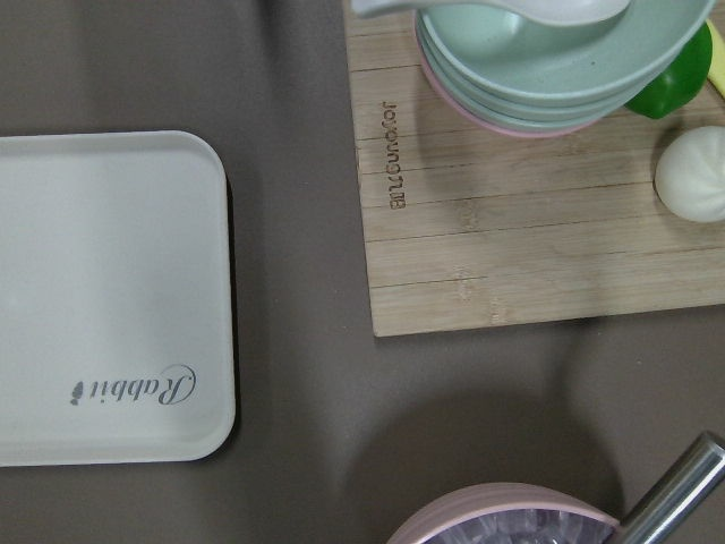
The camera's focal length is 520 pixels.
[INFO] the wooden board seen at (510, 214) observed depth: 348 mm.
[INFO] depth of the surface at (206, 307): 365 mm.
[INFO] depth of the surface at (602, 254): 349 mm.
